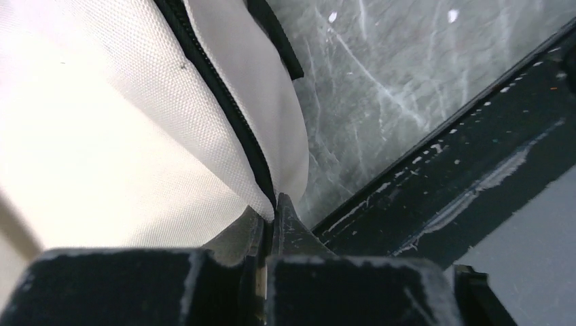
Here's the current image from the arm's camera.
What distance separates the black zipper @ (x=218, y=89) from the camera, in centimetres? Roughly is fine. 11 cm
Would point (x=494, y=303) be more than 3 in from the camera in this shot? Yes
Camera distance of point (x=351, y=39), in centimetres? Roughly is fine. 24 cm
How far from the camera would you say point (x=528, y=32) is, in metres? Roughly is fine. 0.26 m
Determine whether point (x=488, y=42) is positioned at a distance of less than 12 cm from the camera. No
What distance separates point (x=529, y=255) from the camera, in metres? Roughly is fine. 0.31 m
